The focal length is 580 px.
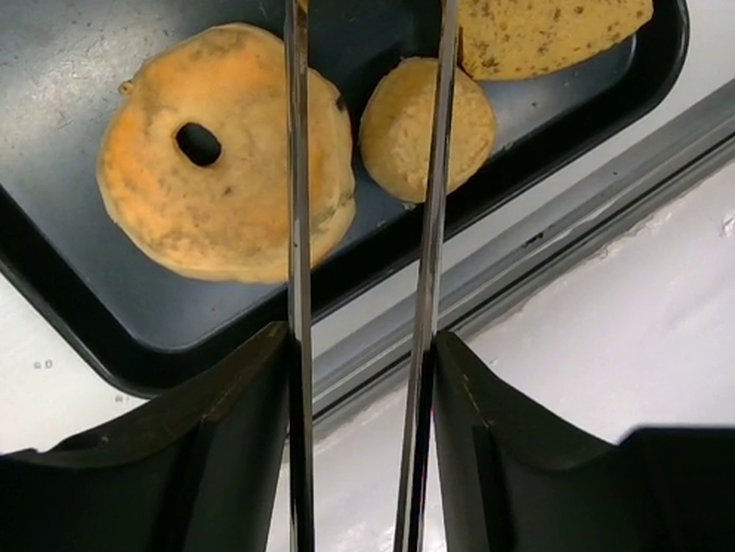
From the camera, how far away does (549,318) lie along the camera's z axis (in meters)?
0.35

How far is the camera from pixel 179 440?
0.07 m

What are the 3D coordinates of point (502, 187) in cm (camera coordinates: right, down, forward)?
(7.1, -4.7, 30.5)

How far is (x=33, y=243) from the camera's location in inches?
10.40

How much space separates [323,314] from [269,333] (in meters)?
0.15

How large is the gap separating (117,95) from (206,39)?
5.0 centimetres

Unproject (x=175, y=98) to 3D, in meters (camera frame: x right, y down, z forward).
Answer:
(-0.079, -0.073, 0.240)

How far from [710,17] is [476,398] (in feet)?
1.07

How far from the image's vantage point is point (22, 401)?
29.6 cm

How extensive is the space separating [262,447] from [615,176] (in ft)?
0.98

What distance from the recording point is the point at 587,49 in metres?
0.28

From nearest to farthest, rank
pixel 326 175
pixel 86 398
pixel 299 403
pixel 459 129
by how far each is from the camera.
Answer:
1. pixel 299 403
2. pixel 326 175
3. pixel 459 129
4. pixel 86 398

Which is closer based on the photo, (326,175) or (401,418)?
(326,175)

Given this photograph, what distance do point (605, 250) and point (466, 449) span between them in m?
0.30

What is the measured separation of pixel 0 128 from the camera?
0.25 meters

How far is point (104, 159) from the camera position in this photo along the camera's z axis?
24.8 cm

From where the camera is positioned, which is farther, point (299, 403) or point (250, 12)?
point (250, 12)

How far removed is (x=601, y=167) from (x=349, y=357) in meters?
0.18

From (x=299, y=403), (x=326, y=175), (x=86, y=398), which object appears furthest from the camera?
(x=86, y=398)

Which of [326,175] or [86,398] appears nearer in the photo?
[326,175]

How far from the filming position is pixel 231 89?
9.35 inches

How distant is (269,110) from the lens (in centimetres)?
23.7

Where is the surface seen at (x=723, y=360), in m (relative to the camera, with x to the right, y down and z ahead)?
(0.259, 0.061, 0.412)
